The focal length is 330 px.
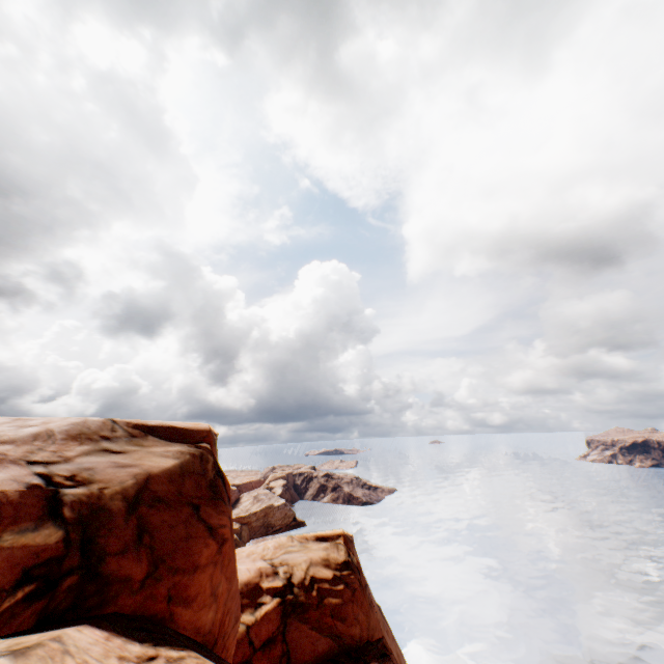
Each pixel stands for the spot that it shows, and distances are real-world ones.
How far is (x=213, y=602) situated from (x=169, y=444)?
14.1 feet

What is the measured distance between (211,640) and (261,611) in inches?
479

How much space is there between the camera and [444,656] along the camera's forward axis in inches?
1581

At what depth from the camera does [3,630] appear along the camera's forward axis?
4535 mm

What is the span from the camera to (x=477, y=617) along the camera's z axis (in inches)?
1863

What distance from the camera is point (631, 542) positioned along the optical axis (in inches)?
2771

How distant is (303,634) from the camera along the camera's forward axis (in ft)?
60.2

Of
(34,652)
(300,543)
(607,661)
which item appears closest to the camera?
(34,652)

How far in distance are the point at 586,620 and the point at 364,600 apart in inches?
1813

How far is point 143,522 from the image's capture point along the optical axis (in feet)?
23.9

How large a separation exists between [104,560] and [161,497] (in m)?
2.08

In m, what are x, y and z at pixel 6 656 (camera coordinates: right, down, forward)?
(-3.68, 3.67, 3.76)

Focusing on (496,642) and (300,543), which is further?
(496,642)

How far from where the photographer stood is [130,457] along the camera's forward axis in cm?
870

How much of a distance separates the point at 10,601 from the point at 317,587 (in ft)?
66.3

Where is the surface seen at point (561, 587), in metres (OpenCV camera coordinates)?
(37.42, 41.65, 54.06)

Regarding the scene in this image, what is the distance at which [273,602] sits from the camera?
18172 millimetres

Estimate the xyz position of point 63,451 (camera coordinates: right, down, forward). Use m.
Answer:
(-6.32, 2.83, 7.83)

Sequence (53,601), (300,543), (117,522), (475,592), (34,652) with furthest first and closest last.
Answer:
(475,592), (300,543), (117,522), (53,601), (34,652)

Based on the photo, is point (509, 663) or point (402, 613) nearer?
point (509, 663)

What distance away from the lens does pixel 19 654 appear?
3.88m

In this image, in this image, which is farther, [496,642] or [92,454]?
[496,642]

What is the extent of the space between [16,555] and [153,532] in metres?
2.54
